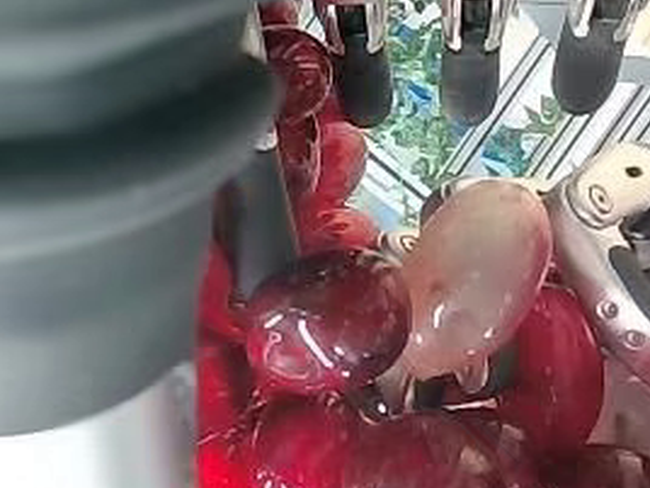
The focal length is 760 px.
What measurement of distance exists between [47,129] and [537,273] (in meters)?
0.090

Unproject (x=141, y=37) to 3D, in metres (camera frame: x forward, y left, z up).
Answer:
(0.055, 0.013, 0.014)

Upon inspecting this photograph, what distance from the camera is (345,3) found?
0.513 ft

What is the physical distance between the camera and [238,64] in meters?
0.066

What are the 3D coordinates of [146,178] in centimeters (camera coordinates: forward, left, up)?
(5.8, 1.3, 0.5)

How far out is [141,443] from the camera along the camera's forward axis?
72mm

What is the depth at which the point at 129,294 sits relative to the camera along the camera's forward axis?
2.54 inches

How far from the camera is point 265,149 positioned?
0.403 ft

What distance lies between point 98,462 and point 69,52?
0.122 ft

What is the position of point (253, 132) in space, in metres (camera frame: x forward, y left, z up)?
(0.066, 0.006, 0.009)

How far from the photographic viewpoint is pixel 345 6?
157 mm

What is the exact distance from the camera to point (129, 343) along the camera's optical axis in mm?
66

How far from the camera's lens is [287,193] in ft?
0.427

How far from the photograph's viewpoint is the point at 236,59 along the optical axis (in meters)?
0.066
